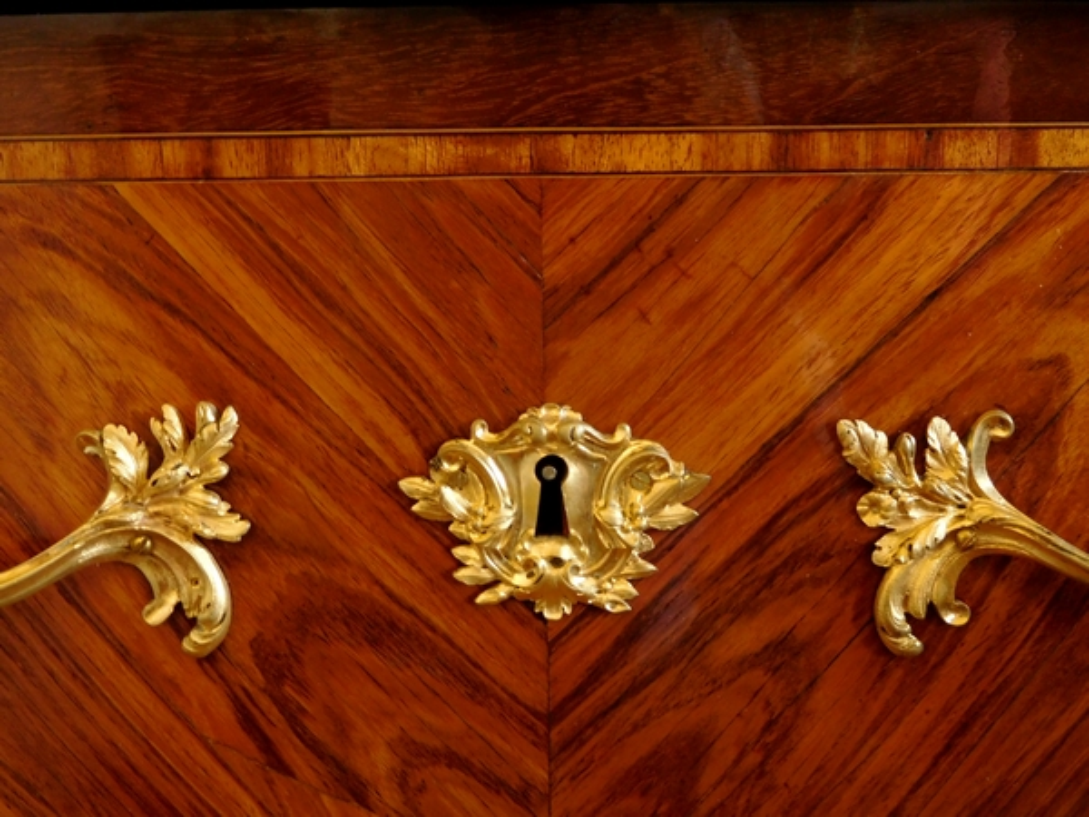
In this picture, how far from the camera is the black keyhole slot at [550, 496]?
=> It's about 19.2 in away.
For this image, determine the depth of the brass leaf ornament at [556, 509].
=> Estimated at 19.2 in.
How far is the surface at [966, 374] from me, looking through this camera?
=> Maybe 18.8 in.
